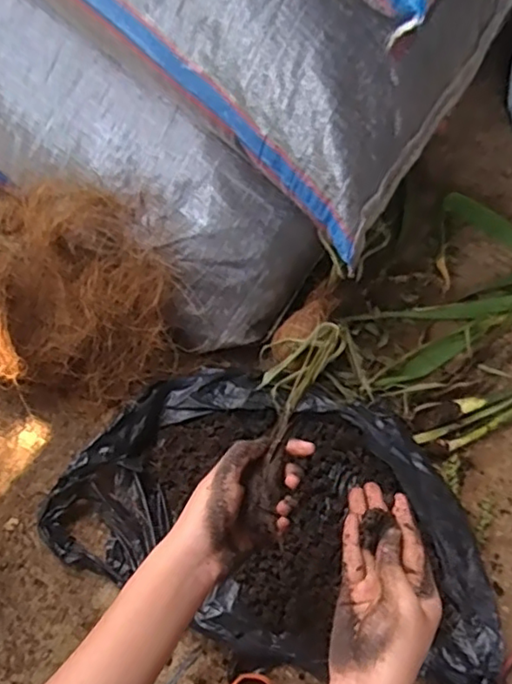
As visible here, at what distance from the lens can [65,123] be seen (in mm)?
734

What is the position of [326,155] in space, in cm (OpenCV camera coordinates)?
(6.2, -15.9, 57.7)

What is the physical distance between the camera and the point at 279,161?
0.602m

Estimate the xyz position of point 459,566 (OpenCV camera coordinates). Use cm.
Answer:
(22.2, 24.6, 63.3)

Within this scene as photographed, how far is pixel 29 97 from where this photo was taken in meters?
0.744

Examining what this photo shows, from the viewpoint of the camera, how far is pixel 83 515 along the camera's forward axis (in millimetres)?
650

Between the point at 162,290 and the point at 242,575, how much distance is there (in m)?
0.329

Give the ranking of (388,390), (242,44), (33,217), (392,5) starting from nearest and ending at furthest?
(392,5) < (242,44) < (33,217) < (388,390)

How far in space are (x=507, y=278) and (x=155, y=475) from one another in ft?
1.713

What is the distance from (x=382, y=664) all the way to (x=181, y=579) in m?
0.149

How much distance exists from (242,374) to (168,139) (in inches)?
10.71

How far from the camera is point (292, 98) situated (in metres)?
0.574

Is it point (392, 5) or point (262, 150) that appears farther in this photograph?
point (262, 150)

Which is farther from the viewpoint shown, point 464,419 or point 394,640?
point 464,419

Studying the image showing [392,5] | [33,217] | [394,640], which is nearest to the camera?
[394,640]

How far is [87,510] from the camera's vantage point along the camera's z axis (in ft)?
2.134

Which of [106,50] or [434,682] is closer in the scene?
[434,682]

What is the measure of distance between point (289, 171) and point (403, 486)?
34.8 centimetres

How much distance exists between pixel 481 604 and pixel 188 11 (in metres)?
0.638

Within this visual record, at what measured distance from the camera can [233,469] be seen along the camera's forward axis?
1.458 feet

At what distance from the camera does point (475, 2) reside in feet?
2.011

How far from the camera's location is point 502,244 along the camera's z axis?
2.812 ft

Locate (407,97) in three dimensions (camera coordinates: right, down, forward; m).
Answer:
(0.133, -0.209, 0.587)
